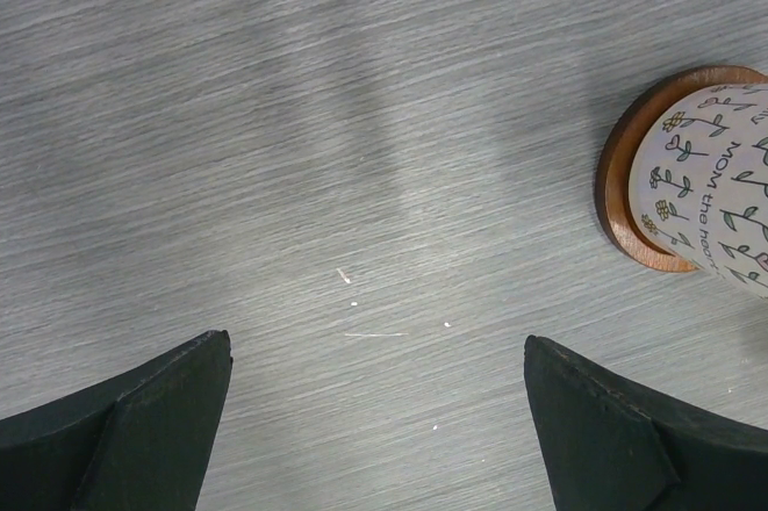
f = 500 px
> left or right of the gripper, the white patterned cup seen at (755, 167)?
Right.
> How far in front of the end effector tip, along its axis, is the grooved wooden coaster seen at (708, 76)?
15.3 cm.
> Before grasping the grooved wooden coaster seen at (708, 76), should you move the gripper right?
Yes.
